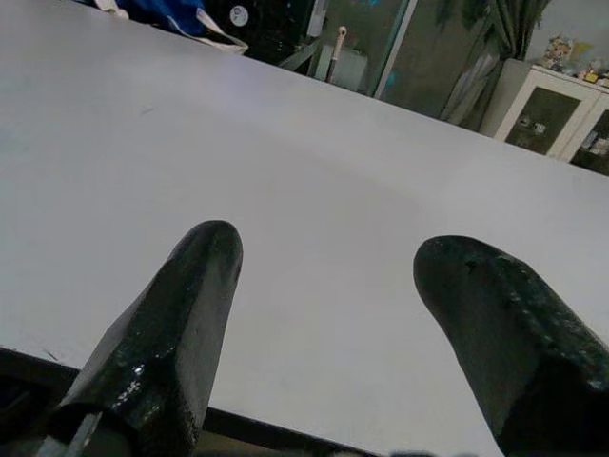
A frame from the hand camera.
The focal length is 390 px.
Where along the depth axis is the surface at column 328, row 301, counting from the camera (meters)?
0.209 m
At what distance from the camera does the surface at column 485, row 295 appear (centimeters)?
7.4 cm
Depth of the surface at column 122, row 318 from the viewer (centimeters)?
6.5 cm
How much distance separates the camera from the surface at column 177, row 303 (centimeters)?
6.5 cm
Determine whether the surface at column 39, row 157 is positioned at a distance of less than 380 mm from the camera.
yes
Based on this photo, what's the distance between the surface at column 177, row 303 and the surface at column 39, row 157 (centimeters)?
24.7 cm
